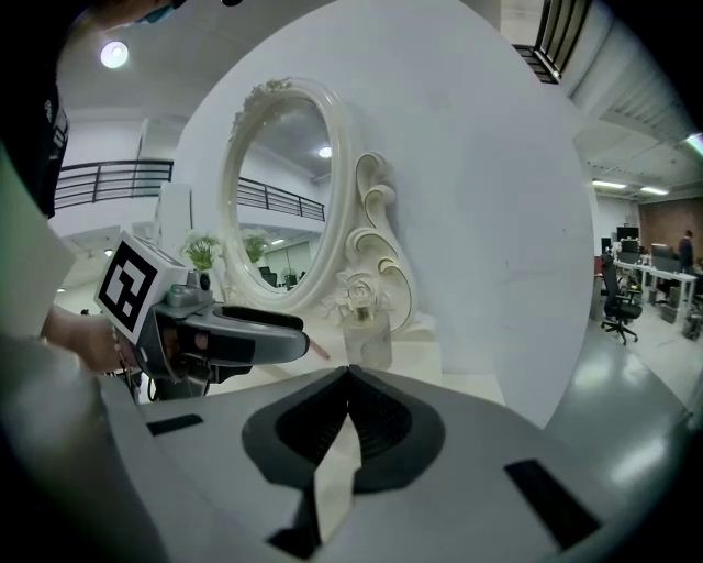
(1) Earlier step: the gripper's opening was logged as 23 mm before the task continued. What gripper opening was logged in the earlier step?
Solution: The logged gripper opening was 23 mm.
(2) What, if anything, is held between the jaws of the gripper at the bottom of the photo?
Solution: The gripper is holding a thin, flat, cream-coloured piece of material.
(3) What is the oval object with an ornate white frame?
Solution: It is a mirror.
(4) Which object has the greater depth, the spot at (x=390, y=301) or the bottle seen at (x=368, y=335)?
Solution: The spot at (x=390, y=301)
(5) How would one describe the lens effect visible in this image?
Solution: Wide-angle fisheye distortion with dark corners.
